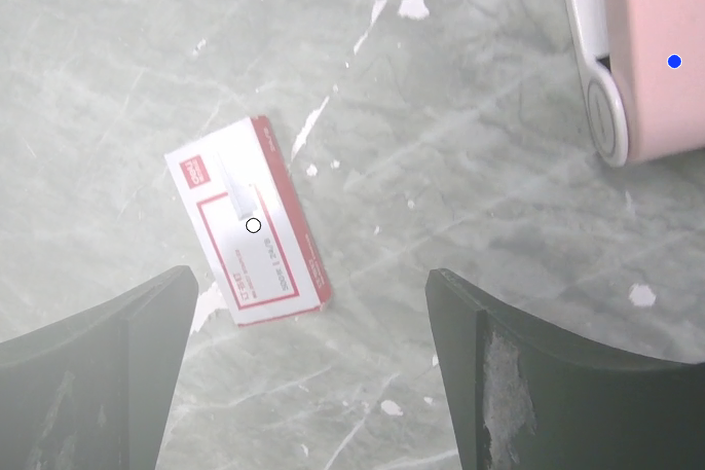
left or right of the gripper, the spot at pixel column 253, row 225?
Left.
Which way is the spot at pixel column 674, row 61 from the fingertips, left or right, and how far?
76 mm right.
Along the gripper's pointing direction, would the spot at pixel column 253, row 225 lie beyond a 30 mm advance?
Nope.
